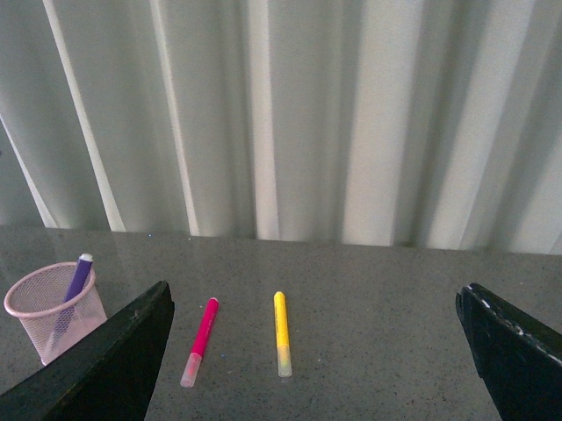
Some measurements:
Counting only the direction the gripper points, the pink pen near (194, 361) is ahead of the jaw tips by 19cm.
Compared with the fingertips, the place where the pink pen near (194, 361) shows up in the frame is lower.
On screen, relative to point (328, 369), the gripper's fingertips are higher.
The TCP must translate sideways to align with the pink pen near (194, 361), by 11cm to the left.
